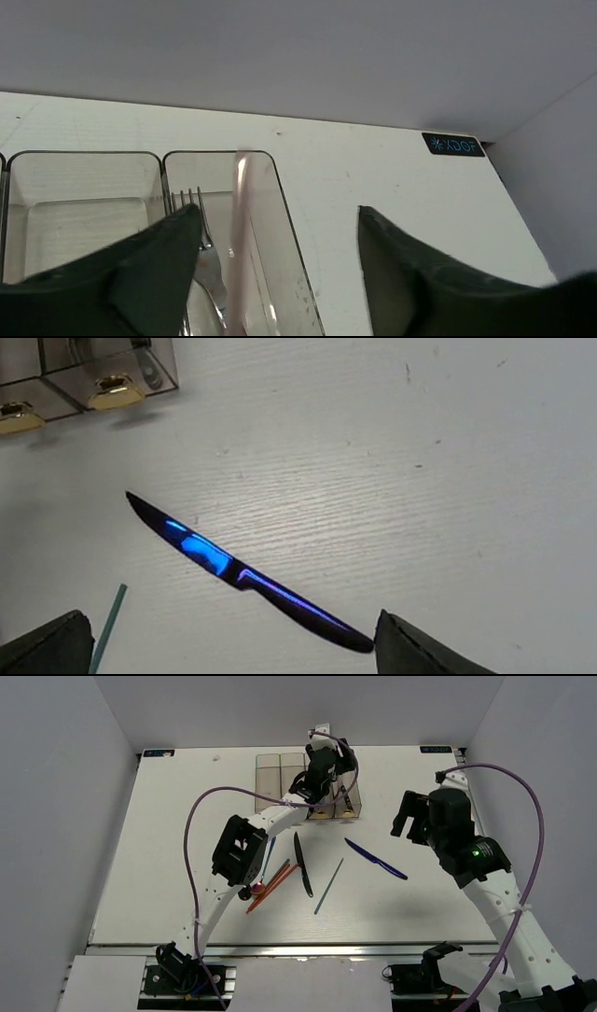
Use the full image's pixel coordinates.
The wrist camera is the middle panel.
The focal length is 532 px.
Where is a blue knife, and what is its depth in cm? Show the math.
Location: (248, 579)
Edge pixels: (134, 510), (368, 653)
Size in pixels = √((368 - 134)² + (653 - 510)²) = 274 px
Actual size ≈ 20.2 cm
Distance from the camera = focal length · actual size / size in pixels = 532 · 20.2 / 274 = 39.2 cm
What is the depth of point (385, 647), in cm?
14.0
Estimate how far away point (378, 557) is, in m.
0.371
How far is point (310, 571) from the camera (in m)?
0.378
